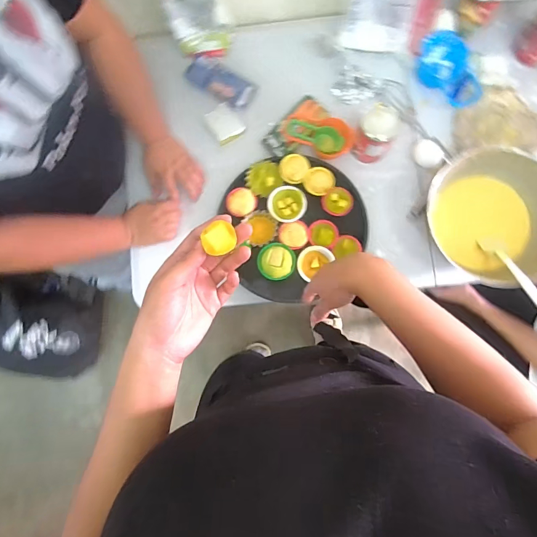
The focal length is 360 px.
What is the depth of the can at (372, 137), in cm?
68.6
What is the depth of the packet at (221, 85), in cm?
73.3
